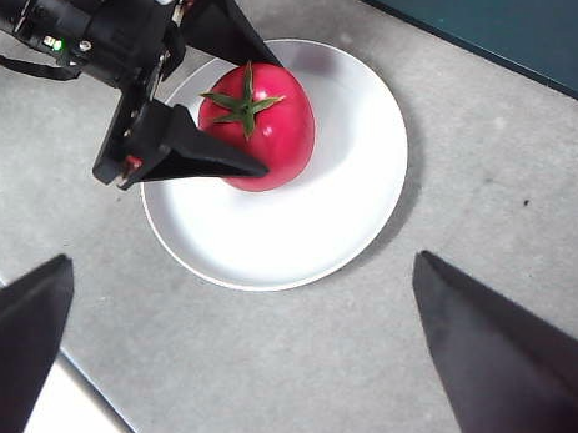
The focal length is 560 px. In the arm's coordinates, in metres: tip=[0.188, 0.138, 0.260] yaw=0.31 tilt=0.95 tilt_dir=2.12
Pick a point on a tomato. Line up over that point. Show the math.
Tomato: pixel (266, 130)
Going straight down, the gripper lands at: (371, 395)
Error right in the image ≈ -0.036 m
Error up in the image ≈ 0.133 m
Image right, in the arm's axes = (cos(yaw), sin(yaw)) = (cos(0.31), sin(0.31)) = (0.952, 0.305)
Image up, in the arm's axes = (-sin(yaw), cos(yaw)) = (-0.305, 0.952)
Move = error right · image right + error up · image up = -0.036 · (0.952, 0.305) + 0.133 · (-0.305, 0.952) = (-0.075, 0.116) m
Target = tip + move = (0.188, 0.138) + (-0.075, 0.116) = (0.113, 0.254) m
Length of the move = √((-0.075)² + 0.116²) = 0.138 m
Already lined up (within 0.02 m)? 0.138 ≥ 0.02, so no
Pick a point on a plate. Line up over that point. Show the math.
Plate: pixel (357, 174)
Going straight down, the gripper lands at: (371, 395)
Error right in the image ≈ 0.008 m (measured in the arm's xy plane; from this camera angle, the point appears left of the landing spot)
Error up in the image ≈ 0.132 m
Image right, in the arm's axes = (cos(yaw), sin(yaw)) = (cos(0.31), sin(0.31)) = (0.952, 0.305)
Image up, in the arm's axes = (-sin(yaw), cos(yaw)) = (-0.305, 0.952)
Move = error right · image right + error up · image up = 0.008 · (0.952, 0.305) + 0.132 · (-0.305, 0.952) = (-0.033, 0.128) m
Target = tip + move = (0.188, 0.138) + (-0.033, 0.128) = (0.155, 0.266) m
Length of the move = √((-0.033)² + 0.128²) = 0.132 m
Already lined up (within 0.02 m)? 0.132 ≥ 0.02, so no
